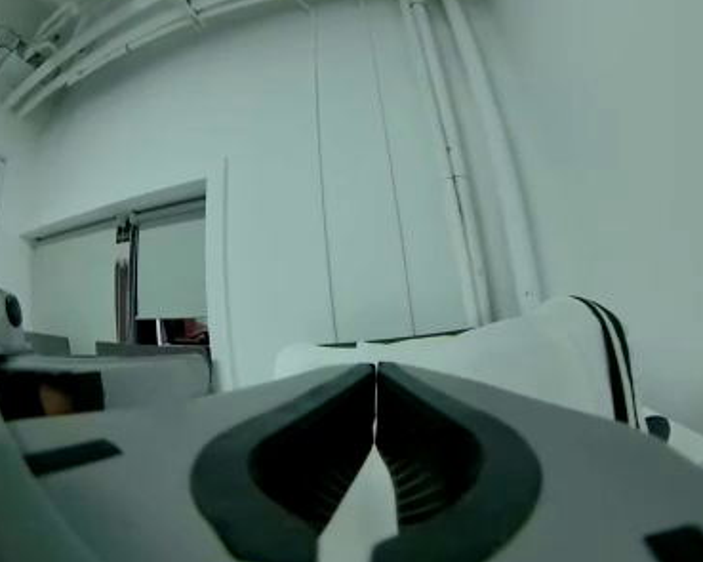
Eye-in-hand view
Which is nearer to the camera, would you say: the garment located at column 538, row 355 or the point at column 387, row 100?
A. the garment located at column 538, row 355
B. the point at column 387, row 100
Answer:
A.
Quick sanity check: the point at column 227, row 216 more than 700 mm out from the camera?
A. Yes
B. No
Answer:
A.
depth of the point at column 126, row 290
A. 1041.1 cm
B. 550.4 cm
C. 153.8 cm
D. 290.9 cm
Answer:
C.
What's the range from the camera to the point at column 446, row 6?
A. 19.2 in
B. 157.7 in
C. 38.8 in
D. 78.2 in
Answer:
C.
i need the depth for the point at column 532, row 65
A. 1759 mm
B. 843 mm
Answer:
B.
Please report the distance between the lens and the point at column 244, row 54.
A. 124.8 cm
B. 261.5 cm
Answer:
A.
